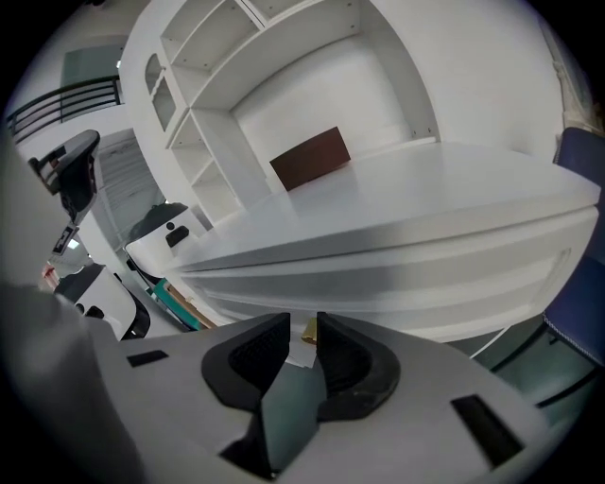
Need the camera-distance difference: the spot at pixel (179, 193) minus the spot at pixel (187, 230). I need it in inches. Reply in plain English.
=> The spot at pixel (179, 193) is farther by 9.0 inches.
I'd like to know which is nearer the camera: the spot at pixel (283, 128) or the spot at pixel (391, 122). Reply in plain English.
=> The spot at pixel (391, 122), I think.
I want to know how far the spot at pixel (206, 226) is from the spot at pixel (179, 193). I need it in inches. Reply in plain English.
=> 16.2 inches or so.
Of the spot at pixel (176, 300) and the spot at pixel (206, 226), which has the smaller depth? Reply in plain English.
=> The spot at pixel (176, 300) is closest.
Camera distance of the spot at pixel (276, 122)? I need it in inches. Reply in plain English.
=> Roughly 20.5 inches.
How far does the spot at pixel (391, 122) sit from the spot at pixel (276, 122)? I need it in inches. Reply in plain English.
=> Just about 18.8 inches.
